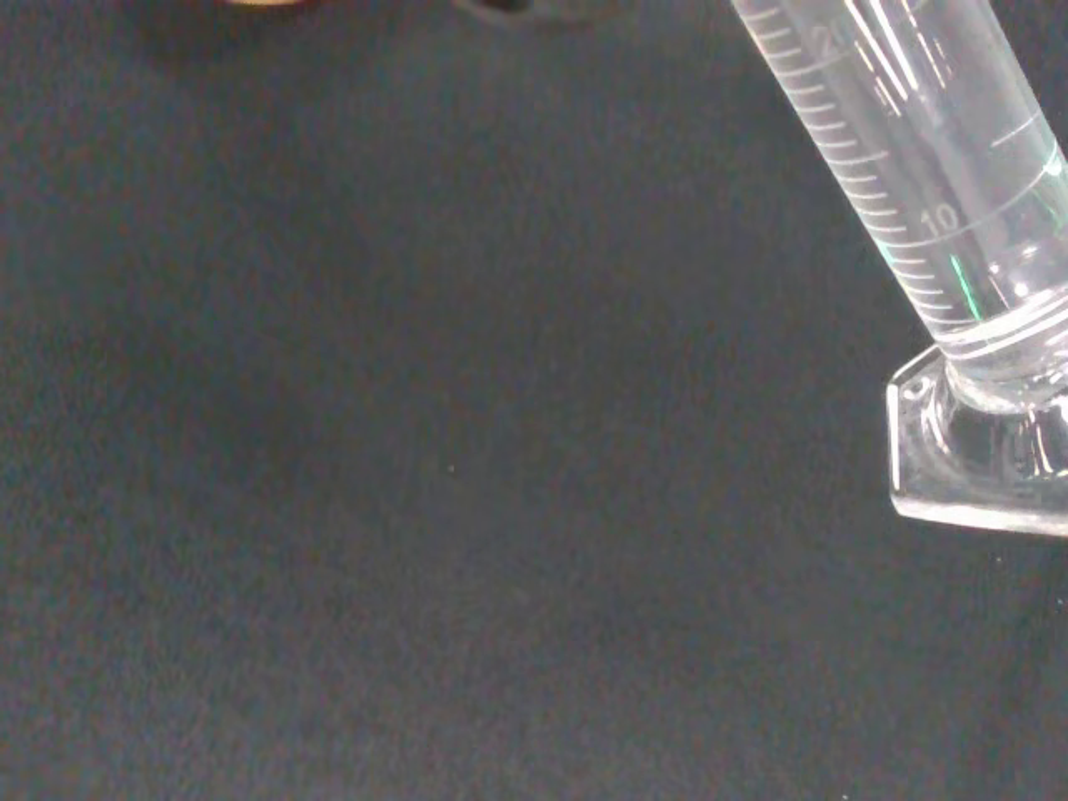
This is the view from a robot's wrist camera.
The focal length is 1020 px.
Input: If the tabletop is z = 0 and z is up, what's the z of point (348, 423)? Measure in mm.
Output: approximately 0 millimeters
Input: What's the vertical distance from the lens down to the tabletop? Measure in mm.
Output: approximately 251 millimeters
